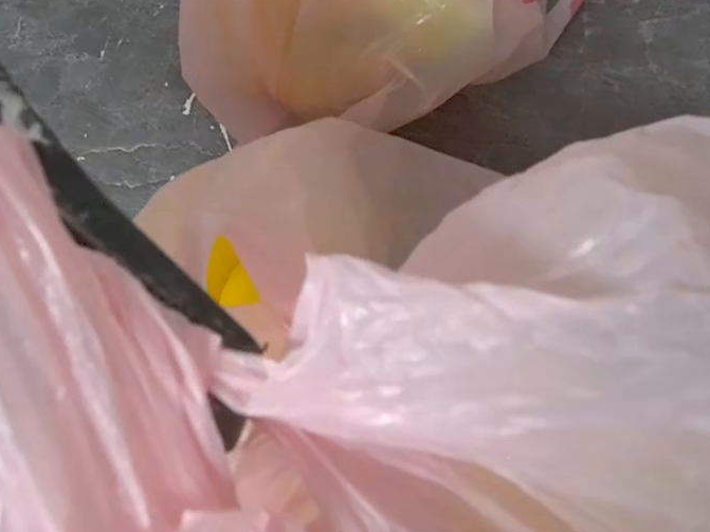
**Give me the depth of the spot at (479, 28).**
27.8 centimetres.

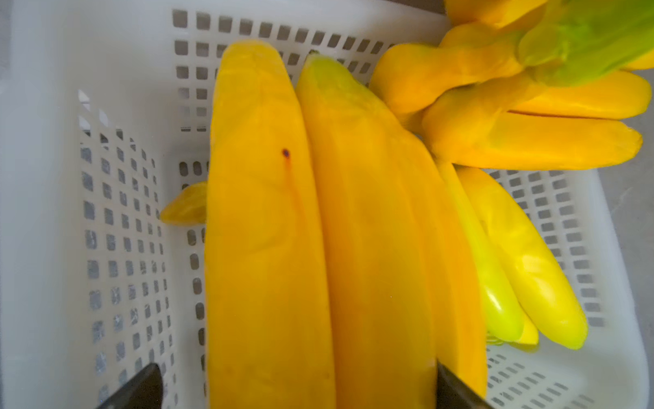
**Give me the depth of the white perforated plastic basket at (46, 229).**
7.6 centimetres.

